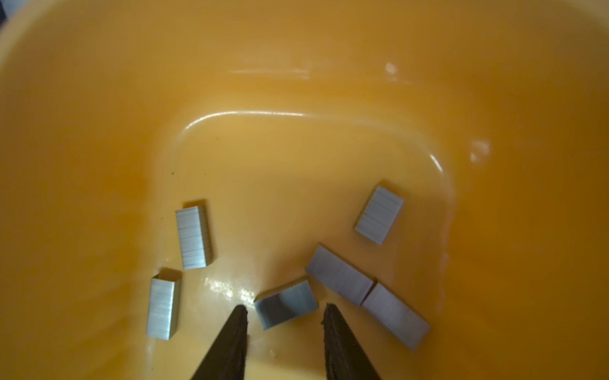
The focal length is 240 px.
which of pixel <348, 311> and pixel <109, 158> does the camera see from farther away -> pixel <348, 311>
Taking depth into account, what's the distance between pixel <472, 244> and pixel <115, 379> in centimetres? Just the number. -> 16.1
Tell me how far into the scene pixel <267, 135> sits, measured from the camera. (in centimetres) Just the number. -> 11.1
